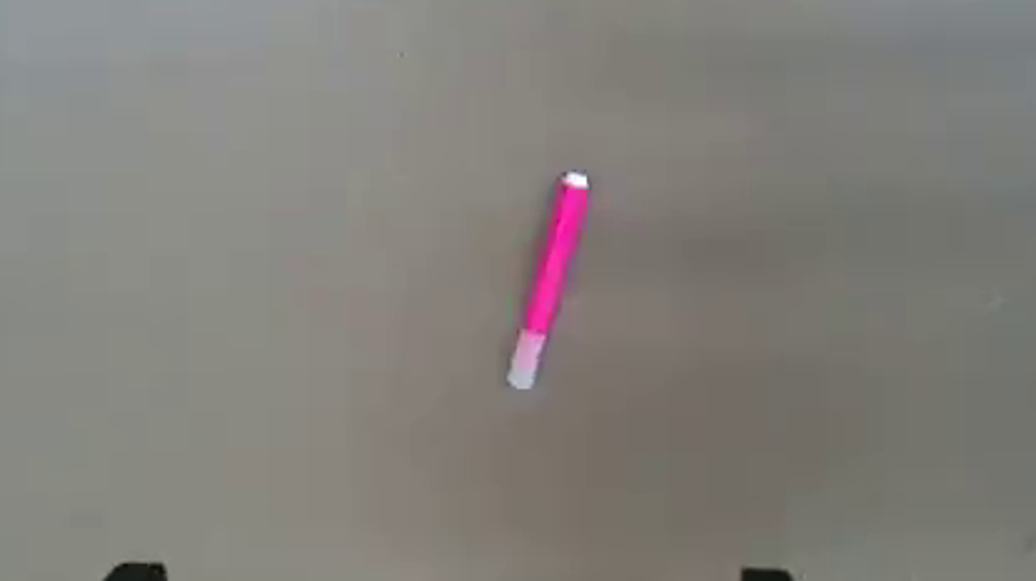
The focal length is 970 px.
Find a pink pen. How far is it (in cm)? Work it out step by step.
Pixel: (545, 280)
Opposite edges: (520, 386), (579, 172)
Apparent span = sqrt((579 - 520)^2 + (386 - 172)^2) = 222 px
Physical span ≈ 13.3 cm
Distance from the camera = focal length * physical span / apparent span = 970 * 13.3 / 222 = 58.1 cm
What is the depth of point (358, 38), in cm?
53.5
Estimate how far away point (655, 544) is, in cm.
62.4
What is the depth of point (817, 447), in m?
0.611
